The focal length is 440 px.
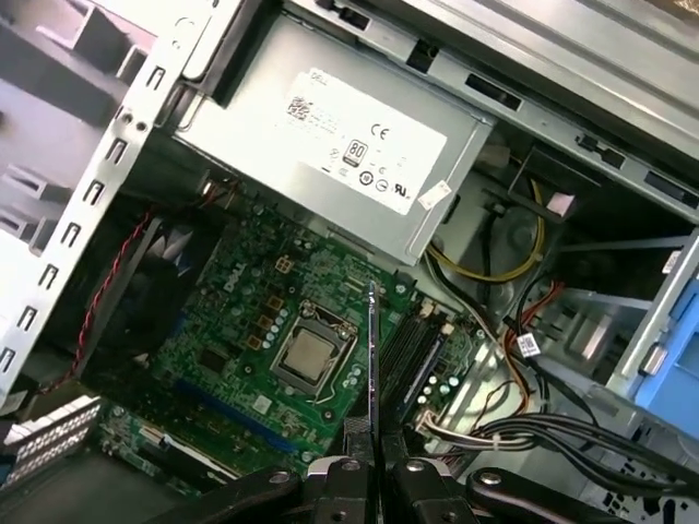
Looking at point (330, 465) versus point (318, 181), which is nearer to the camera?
point (330, 465)

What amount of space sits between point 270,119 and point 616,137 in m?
0.16

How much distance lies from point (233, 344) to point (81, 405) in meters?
0.12

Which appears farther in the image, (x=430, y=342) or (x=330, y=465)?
(x=430, y=342)

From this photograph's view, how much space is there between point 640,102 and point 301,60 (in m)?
0.15

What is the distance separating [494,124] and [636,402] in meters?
0.15

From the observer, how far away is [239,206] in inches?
13.72

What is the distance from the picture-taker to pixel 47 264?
19.8 centimetres

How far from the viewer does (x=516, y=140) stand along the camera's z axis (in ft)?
0.73

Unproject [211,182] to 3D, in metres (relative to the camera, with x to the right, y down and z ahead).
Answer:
(-0.098, -0.060, 0.311)

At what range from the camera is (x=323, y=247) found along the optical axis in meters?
0.35

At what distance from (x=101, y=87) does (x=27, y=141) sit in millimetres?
78

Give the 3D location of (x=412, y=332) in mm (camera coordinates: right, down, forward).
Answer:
(51, 52, 342)

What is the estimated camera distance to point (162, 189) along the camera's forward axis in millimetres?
248

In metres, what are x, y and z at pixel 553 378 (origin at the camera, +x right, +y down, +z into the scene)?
(0.129, 0.070, 0.269)

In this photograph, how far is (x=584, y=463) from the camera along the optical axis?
0.25m

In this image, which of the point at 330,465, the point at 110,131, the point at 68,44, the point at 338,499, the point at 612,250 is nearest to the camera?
the point at 338,499

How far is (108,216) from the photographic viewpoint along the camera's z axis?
0.669 feet

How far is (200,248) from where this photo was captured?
0.29 metres

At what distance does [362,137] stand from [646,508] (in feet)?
1.10

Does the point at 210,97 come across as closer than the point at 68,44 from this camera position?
Yes

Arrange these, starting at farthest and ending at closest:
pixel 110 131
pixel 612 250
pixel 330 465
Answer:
pixel 612 250
pixel 110 131
pixel 330 465

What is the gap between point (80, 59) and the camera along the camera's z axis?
1.127ft
